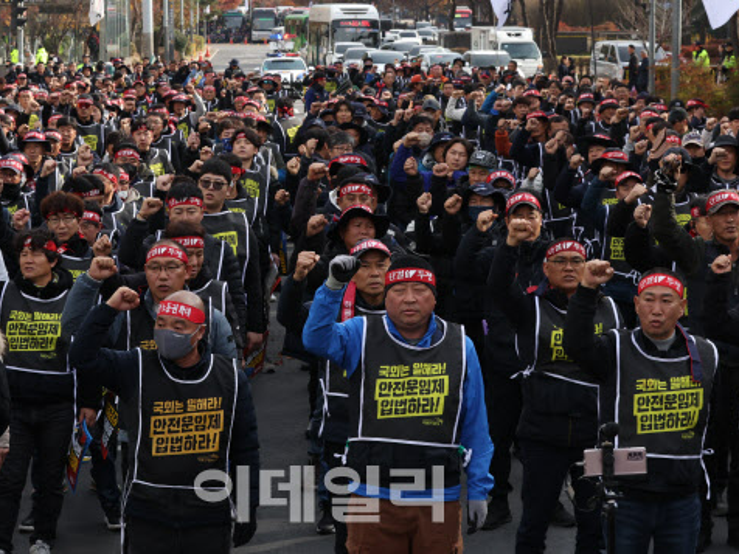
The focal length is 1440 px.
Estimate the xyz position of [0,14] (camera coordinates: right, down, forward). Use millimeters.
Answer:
(-17589, -12523, 68104)

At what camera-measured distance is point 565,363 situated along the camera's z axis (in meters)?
7.53

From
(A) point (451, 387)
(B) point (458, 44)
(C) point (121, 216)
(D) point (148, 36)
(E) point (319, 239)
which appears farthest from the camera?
(B) point (458, 44)

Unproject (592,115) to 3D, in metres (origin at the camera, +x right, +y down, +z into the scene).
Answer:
(3.00, -2.18, 19.54)

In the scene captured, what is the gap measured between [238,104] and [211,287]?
10941 mm

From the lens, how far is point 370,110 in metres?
20.7

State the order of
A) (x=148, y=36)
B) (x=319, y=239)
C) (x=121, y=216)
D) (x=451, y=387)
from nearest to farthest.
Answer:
(x=451, y=387) → (x=319, y=239) → (x=121, y=216) → (x=148, y=36)

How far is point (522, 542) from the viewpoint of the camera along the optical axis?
290 inches

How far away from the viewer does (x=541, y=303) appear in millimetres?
7619

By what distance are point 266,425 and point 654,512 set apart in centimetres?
514

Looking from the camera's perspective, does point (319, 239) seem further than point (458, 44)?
No

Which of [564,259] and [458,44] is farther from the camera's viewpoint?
[458,44]

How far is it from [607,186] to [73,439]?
4953 millimetres

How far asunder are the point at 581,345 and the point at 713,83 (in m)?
24.8

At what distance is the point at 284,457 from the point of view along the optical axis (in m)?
10.2

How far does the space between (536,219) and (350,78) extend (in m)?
26.6

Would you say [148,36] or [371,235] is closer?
[371,235]

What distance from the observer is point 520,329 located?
25.1 ft

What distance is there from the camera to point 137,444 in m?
6.18

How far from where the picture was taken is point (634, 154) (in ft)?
48.2

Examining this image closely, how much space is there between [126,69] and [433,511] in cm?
3037

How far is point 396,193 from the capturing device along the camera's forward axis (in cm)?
1329

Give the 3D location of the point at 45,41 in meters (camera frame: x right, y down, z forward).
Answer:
(-16.23, -11.84, 71.66)
